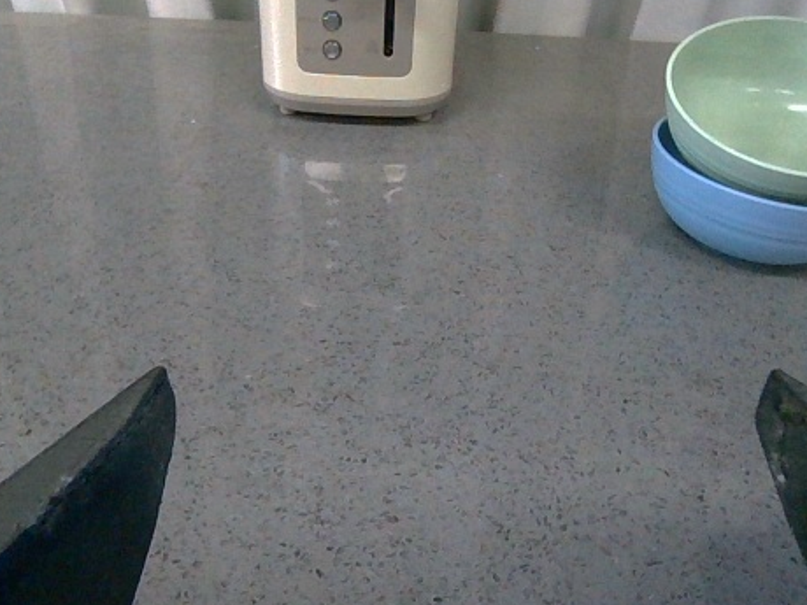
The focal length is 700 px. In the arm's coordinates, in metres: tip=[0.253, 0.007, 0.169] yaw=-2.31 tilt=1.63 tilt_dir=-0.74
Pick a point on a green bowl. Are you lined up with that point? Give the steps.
Green bowl: at (764, 114)
Going straight down, the gripper lands: below the image
Offset right in the image ≈ 0.221 m
Offset up in the image ≈ 0.334 m
Image right, in the arm's axes = (cos(yaw), sin(yaw)) = (cos(-2.31), sin(-2.31)) = (-0.674, -0.739)
Image up, in the arm's axes = (-sin(yaw), cos(yaw)) = (0.739, -0.674)
Move = offset right × image right + offset up × image up = 0.221 × (-0.674, -0.739) + 0.334 × (0.739, -0.674) = (0.098, -0.388) m
Target = tip + move = (0.253, 0.007) + (0.098, -0.388) = (0.351, -0.381) m
Length of the move = √(0.098² + (-0.388)²) = 0.400 m
Lined up (within 0.02 m)? 0.400 ≥ 0.02, so no
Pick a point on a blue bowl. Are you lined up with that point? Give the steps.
Blue bowl: at (755, 228)
Going straight down, the gripper lands: below the image
Offset right in the image ≈ 0.179 m
Offset up in the image ≈ 0.239 m
Image right, in the arm's axes = (cos(yaw), sin(yaw)) = (cos(-2.31), sin(-2.31)) = (-0.674, -0.739)
Image up, in the arm's axes = (-sin(yaw), cos(yaw)) = (0.739, -0.674)
Move = offset right × image right + offset up × image up = 0.179 × (-0.674, -0.739) + 0.239 × (0.739, -0.674) = (0.056, -0.293) m
Target = tip + move = (0.253, 0.007) + (0.056, -0.293) = (0.309, -0.286) m
Length of the move = √(0.056² + (-0.293)²) = 0.298 m
Lined up (within 0.02 m)? 0.298 ≥ 0.02, so no
